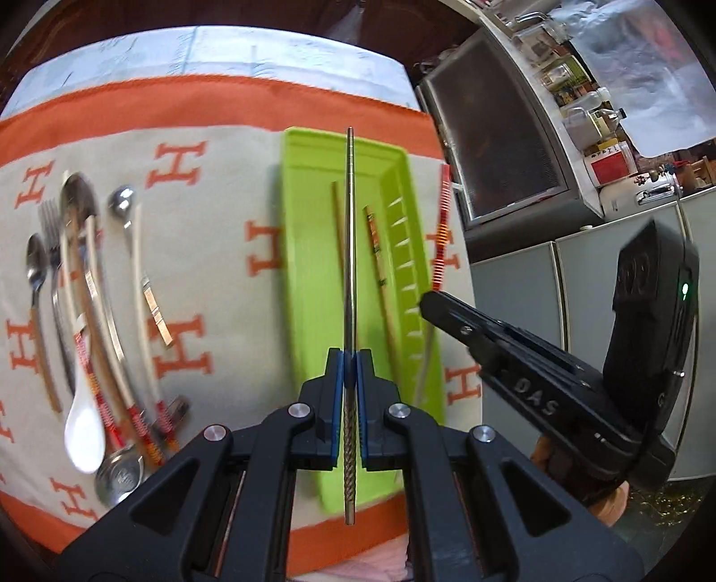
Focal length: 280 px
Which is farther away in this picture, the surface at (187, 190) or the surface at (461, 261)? I'd go with the surface at (461, 261).
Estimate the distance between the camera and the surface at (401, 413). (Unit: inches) Maybe 2.9 inches.
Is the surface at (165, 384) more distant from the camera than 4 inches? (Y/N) Y.
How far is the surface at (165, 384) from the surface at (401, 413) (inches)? The distance is about 6.7 inches.
